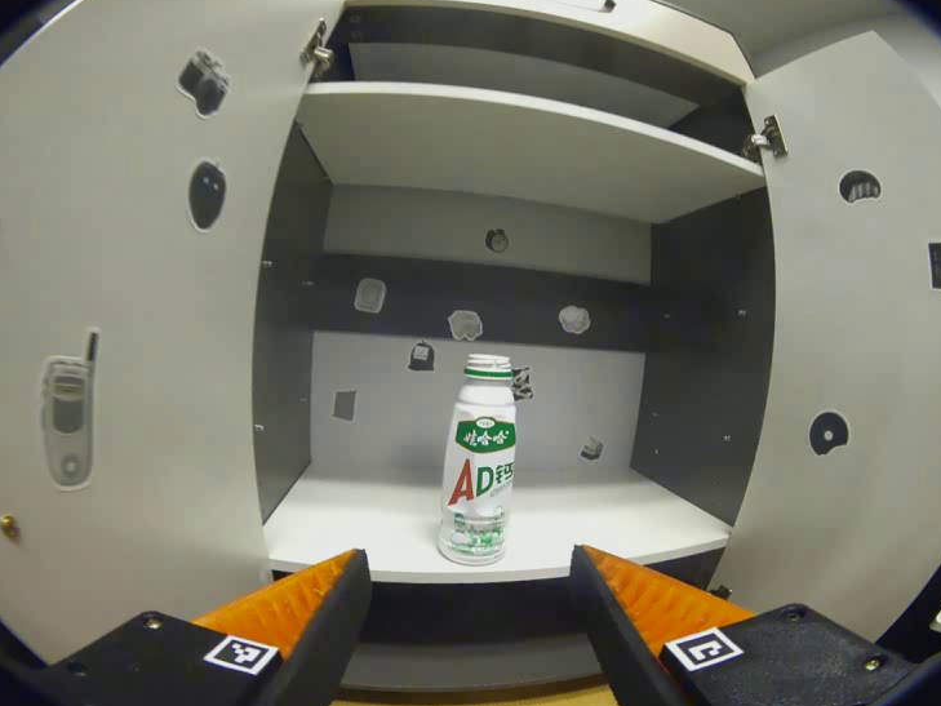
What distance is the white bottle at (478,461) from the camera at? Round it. 30 cm.
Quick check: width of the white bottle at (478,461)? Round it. 5 cm.
